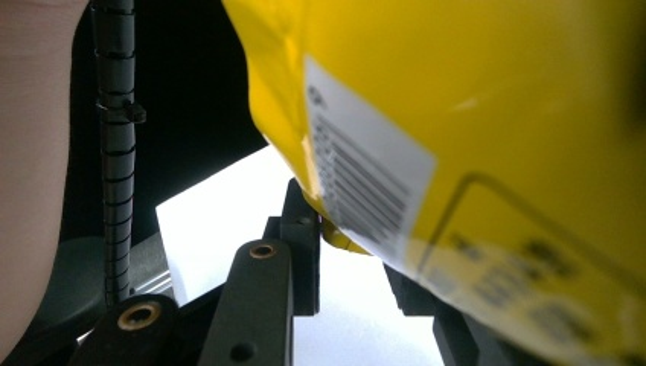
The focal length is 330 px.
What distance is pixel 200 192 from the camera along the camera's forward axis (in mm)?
362

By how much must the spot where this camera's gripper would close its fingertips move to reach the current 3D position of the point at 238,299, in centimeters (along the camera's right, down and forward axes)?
(-2.4, 1.5, -5.1)

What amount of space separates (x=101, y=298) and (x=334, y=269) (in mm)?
155

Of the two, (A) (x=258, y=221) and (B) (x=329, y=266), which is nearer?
(B) (x=329, y=266)

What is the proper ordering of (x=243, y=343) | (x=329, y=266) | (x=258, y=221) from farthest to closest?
(x=258, y=221), (x=329, y=266), (x=243, y=343)

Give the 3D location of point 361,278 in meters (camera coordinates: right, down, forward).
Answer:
(0.028, 0.068, 0.236)

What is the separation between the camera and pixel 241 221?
31.1cm

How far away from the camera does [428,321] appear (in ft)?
0.664

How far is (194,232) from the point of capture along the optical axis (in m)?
0.317

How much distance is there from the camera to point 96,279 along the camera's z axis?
0.221m

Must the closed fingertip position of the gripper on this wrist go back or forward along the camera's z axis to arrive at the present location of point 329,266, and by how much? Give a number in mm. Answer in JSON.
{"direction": "forward", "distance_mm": 138}

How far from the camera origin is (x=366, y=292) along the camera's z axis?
22.7 centimetres

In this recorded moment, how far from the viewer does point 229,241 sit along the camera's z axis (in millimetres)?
297

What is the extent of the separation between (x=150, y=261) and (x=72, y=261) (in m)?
1.109

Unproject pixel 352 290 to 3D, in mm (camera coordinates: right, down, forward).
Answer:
(21, 75, 230)

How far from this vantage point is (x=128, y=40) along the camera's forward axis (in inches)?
5.35

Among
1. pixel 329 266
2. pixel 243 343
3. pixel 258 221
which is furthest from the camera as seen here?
pixel 258 221

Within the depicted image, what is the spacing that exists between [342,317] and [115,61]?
190mm

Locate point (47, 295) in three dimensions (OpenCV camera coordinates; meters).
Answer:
(-0.178, 0.073, 0.213)

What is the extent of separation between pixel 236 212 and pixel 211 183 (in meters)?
0.068

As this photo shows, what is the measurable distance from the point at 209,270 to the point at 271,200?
8.5 centimetres

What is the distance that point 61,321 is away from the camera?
0.647 feet

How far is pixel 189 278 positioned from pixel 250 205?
8.5cm

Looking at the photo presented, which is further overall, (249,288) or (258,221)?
(258,221)

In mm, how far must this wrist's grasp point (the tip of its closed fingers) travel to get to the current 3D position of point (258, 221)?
206

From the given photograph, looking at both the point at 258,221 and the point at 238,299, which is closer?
the point at 238,299
